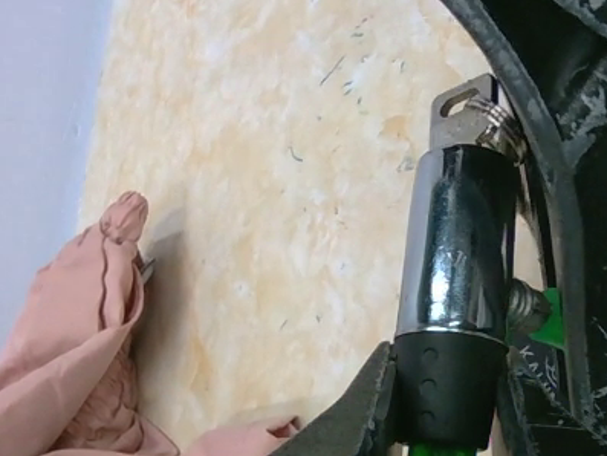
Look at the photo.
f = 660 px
Give me the range from the camera to the surface at (572, 153).
=> 4.1 inches.
Give me the range from the camera to the surface at (97, 16).
=> 30.7 inches.
Give me the range from the camera to the surface at (239, 13).
=> 20.7 inches.
Give me the range from the camera to the surface at (84, 384).
=> 17.1 inches.
